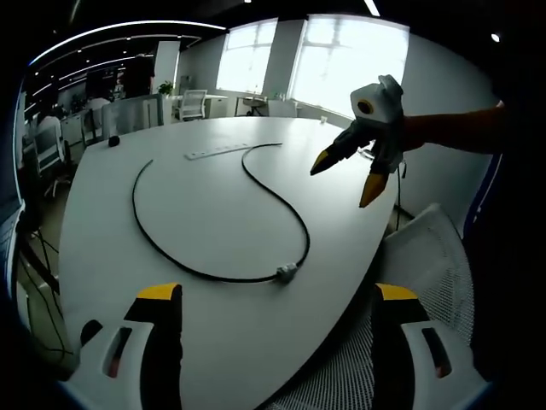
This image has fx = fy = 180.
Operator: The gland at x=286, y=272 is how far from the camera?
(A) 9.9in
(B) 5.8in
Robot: A
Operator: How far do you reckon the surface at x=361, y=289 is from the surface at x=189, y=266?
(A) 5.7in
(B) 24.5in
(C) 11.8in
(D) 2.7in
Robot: C
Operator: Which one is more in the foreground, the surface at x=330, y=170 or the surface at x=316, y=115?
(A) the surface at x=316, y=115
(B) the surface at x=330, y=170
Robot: B
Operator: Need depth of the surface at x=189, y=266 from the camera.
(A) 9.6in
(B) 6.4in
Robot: A
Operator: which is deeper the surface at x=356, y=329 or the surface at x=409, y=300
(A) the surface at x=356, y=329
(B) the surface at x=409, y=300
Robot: A
